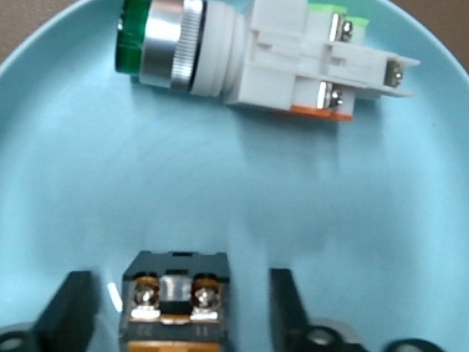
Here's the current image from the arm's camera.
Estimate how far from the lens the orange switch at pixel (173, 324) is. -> 12.8 cm
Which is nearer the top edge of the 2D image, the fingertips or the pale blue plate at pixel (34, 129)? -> the pale blue plate at pixel (34, 129)
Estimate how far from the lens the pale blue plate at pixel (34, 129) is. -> 15.2 cm
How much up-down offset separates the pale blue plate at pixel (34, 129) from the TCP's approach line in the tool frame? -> 5.7 cm up
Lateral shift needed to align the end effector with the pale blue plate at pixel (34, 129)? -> 4.6 cm left
